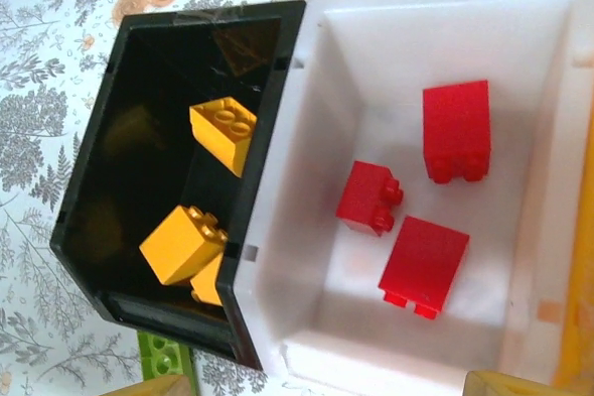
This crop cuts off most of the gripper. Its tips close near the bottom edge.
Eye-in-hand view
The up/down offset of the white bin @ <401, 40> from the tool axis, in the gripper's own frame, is 8 cm up.
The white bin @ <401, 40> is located 16 cm from the end effector's fingertips.
